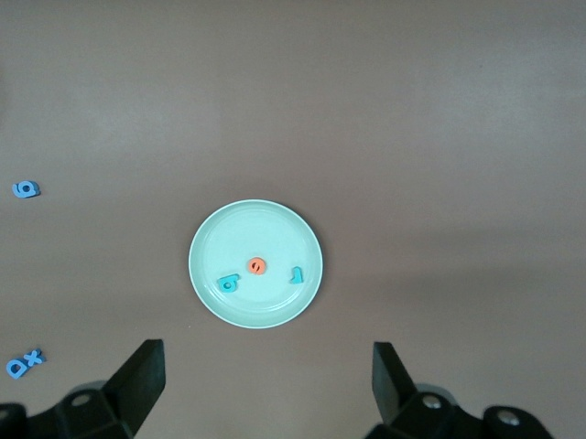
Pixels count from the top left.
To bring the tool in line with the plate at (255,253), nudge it left.
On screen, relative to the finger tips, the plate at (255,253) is higher.
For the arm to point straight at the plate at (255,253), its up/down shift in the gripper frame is 1.3 in down.
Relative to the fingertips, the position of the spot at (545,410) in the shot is lower.
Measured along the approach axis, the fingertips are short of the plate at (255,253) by 14.8 in.
